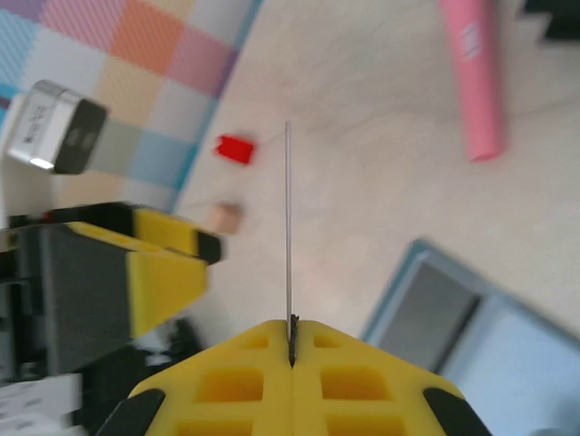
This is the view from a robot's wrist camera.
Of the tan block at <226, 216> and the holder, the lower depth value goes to the holder.
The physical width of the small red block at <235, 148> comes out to 35 mm.
